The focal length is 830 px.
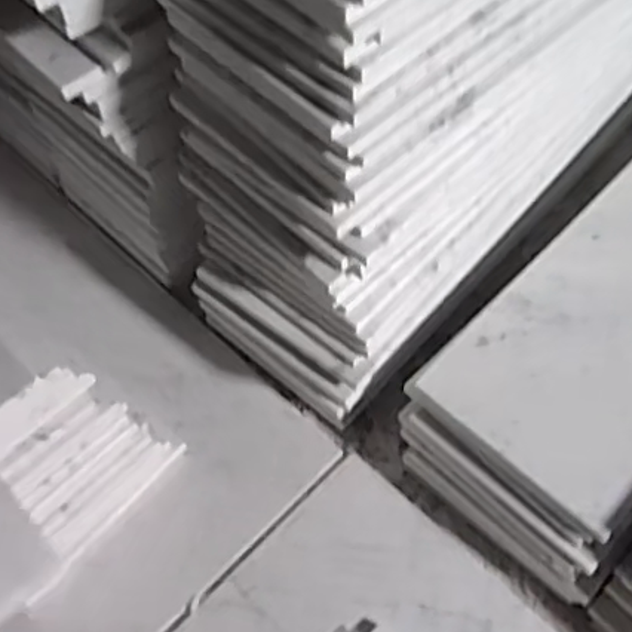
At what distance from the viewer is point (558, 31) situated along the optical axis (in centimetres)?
50.2

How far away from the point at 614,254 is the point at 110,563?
42.8cm

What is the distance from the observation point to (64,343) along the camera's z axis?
68.5 cm

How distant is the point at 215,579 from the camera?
600 millimetres

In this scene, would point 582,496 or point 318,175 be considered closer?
point 318,175

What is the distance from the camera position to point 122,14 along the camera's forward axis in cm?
50.8

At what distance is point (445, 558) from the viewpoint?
59.7 centimetres

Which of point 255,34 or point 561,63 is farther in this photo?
point 561,63

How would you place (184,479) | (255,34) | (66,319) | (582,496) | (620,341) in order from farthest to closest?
(66,319) → (184,479) → (620,341) → (582,496) → (255,34)

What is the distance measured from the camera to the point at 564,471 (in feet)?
1.708

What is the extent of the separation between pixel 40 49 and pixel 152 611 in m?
0.385

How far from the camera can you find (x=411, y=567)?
59.3cm

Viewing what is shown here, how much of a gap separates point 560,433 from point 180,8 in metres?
0.351

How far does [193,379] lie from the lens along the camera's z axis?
688mm

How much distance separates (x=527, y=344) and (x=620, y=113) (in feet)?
0.996

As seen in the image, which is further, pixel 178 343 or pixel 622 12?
pixel 178 343

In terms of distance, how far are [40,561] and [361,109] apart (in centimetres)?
26.6

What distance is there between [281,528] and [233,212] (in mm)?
232

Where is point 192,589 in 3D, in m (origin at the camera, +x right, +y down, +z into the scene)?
(-0.086, 0.192, 0.597)

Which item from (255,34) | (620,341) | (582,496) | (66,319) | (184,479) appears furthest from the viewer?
(66,319)

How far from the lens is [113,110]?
0.548 m

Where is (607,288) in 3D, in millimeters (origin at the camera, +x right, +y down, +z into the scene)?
(211, -20, 588)

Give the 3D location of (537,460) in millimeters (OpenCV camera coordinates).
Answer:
(141, 92, 525)
